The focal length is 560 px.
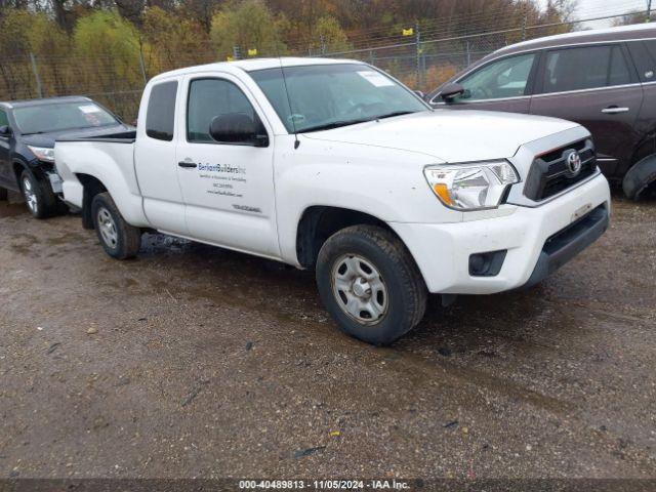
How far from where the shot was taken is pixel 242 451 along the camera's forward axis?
2797 mm

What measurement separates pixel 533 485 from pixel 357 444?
82cm

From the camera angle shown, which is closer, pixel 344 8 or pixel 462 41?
pixel 462 41

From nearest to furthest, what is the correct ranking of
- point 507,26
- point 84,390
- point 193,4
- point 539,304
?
1. point 84,390
2. point 539,304
3. point 507,26
4. point 193,4

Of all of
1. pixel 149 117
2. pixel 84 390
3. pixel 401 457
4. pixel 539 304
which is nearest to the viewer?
pixel 401 457

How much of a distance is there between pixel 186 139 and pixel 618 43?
15.2 ft

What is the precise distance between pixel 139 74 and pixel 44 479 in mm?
18000

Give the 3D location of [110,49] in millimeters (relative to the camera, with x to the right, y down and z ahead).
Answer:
(-7140, -6434, 18500)

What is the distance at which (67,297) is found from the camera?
5051 mm

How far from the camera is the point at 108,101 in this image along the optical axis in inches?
677

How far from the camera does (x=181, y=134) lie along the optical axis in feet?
15.0

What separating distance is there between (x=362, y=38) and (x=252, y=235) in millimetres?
28561

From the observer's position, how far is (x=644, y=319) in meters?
3.76

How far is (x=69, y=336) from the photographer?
4.23 m

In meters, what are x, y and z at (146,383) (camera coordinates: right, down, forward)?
(-1.12, 0.85, 3.48)

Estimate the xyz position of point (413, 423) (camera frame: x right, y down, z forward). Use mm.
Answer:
(438, 910, 2887)

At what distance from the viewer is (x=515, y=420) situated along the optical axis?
2842 millimetres

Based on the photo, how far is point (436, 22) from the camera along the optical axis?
92.1 ft

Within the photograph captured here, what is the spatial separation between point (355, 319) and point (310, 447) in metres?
1.05

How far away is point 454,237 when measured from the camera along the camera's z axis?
3.01 metres

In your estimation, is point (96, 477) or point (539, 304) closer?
point (96, 477)

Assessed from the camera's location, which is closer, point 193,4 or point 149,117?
point 149,117

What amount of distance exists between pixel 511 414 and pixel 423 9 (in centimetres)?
3615
